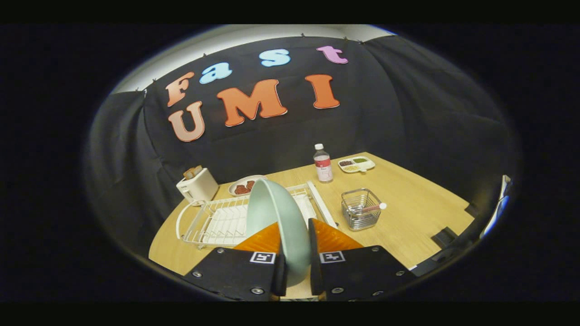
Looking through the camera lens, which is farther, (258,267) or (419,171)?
(419,171)

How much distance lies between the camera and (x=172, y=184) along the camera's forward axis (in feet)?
2.68

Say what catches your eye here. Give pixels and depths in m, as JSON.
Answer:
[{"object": "tabletop", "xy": [408, 213], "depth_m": 0.282}, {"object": "pale green plate", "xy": [282, 220], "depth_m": 0.105}]

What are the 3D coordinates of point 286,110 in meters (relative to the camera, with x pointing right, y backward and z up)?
(-0.034, -0.696, 0.337)

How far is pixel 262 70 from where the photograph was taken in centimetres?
59.6

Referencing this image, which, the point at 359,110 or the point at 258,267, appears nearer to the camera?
the point at 258,267

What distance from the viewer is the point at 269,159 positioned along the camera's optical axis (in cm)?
80.0

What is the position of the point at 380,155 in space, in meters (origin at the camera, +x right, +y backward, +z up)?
(0.542, -0.811, 0.096)

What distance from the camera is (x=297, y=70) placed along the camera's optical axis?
23.85 inches

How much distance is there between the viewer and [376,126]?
735 mm

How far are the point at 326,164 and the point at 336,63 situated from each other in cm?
65.4

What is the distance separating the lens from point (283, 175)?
74.0cm

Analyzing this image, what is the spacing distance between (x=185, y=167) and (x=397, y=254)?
1132mm

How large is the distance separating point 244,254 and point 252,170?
2.563 feet

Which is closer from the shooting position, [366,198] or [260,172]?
[366,198]

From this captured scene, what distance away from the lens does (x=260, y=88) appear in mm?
641

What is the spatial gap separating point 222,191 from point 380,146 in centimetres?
94.7

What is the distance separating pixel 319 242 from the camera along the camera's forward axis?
98 mm
